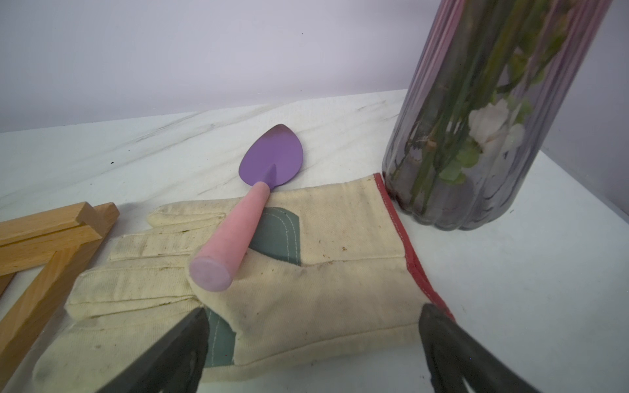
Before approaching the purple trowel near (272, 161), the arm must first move 4.7 centimeters to the left and 0.3 centimeters up.
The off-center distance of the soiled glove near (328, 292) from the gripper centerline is 1.1 centimeters to the right.
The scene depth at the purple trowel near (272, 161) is 25.7 centimeters.
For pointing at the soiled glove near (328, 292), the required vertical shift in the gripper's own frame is down.
